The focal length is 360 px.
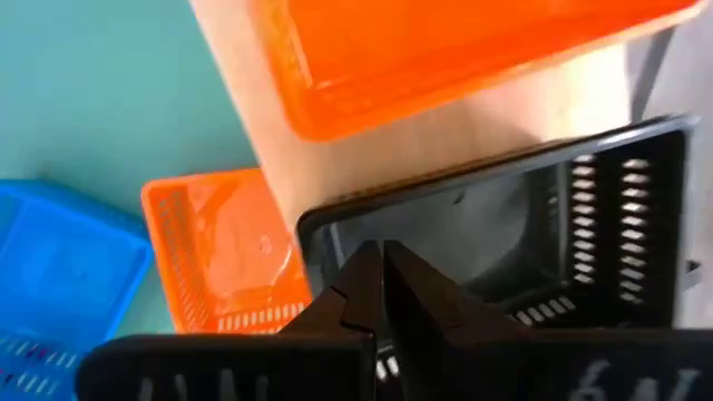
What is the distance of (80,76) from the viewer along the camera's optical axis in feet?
0.86

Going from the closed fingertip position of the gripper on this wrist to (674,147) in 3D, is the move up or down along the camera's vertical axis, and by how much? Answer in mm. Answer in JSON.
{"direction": "up", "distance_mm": 40}

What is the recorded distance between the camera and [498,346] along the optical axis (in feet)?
0.15

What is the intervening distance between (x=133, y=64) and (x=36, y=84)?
6.6cm

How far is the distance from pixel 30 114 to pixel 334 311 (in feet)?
1.03

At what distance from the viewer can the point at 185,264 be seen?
293 mm

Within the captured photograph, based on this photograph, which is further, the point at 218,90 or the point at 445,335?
the point at 218,90

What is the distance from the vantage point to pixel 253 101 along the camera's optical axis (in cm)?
15.0

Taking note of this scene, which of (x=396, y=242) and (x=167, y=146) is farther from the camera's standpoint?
(x=167, y=146)

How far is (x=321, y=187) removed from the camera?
0.16 metres

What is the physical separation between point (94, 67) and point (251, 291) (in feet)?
0.72

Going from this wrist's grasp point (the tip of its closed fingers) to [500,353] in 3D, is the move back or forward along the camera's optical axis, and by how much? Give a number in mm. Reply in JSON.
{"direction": "back", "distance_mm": 65}

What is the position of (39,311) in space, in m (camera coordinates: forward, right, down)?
(0.295, -0.257, 0.091)

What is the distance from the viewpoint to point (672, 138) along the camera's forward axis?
143 mm

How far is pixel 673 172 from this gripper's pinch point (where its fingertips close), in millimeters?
130

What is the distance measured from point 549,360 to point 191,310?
0.31 metres

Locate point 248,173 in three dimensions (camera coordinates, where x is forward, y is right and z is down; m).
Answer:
(0.308, -0.089, -0.023)

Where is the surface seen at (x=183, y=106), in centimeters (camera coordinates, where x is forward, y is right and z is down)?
(28.6, -13.5, -7.4)

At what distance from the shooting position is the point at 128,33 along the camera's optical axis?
26.4 centimetres

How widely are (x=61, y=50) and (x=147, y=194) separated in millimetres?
124

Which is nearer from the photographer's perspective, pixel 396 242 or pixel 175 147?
pixel 396 242

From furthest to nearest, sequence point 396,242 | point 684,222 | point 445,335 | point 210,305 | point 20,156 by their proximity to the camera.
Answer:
1. point 210,305
2. point 20,156
3. point 684,222
4. point 396,242
5. point 445,335

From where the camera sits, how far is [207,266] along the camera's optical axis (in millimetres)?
322

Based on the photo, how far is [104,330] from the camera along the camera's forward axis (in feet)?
0.99

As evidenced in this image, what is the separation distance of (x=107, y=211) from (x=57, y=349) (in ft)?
0.44

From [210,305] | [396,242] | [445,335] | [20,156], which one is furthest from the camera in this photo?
[210,305]

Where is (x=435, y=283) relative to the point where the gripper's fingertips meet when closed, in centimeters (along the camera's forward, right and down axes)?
(-3.1, 0.7, -0.1)
